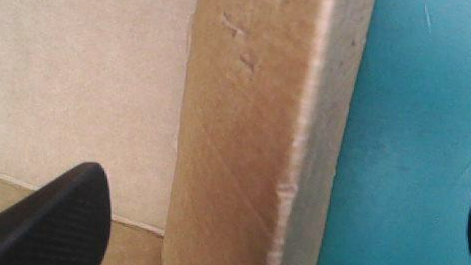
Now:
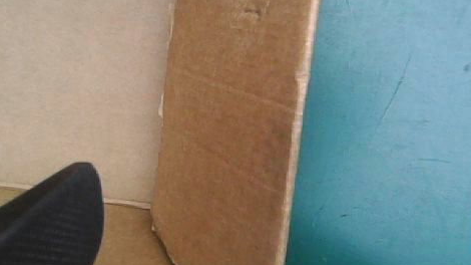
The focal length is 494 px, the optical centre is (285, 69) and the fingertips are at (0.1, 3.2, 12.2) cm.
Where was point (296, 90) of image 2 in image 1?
[275, 207]
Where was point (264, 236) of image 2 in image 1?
out of view
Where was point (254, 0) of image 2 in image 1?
[249, 48]
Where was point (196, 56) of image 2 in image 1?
[200, 96]
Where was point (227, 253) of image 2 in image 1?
out of view
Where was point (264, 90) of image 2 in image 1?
[246, 184]
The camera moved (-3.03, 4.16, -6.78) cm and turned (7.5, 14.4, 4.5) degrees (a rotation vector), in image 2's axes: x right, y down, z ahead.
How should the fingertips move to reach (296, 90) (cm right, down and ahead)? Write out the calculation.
In image 1: (275, 207)
Lens distortion: small
Corrected for the turn = (275, 207) rotated by (-7.5, -14.4, -4.5) degrees = (159, 292)
Parallax in y = 292 - 90 = 202 px
Pixels from centre = 292 - 69 = 223 px
Depth = (focal length * move down - pixels from centre * move ahead) / parallax = (494 * 4.16 - 223 * (-6.78)) / 202 = (2055.04 - (-1511.94)) / 202 = 3566.98 / 202 = 17.7 cm
Right of the camera = (x - centre x) * depth / focal length = (296 - 285) * 17.7 / 494 = 0.4 cm
Down from the camera = (y - centre y) * depth / focal length = (90 - 69) * 17.7 / 494 = 0.8 cm
From the fingertips = (right, down, depth) - fingertips = (0.4, 0.8, 17.7) - (0.1, 3.2, 12.2) = (0.3, -2.4, 5.5) cm
Is that point where the fingertips would close? no
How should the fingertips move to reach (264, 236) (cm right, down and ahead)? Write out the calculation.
In image 1: out of view, so can't triangulate
Estimated depth: about 17.8 cm
Right of the camera = (x - centre x) * depth / focal length = (264 - 285) * 17.8 / 494 = -0.8 cm
Down from the camera = (y - centre y) * depth / focal length = (236 - 69) * 17.8 / 494 = 6.0 cm
From the fingertips = (right, down, depth) - fingertips = (-0.8, 6.0, 17.8) - (0.1, 3.2, 12.2) = (-0.9, 2.8, 5.6) cm
Is that point where the fingertips would close? no
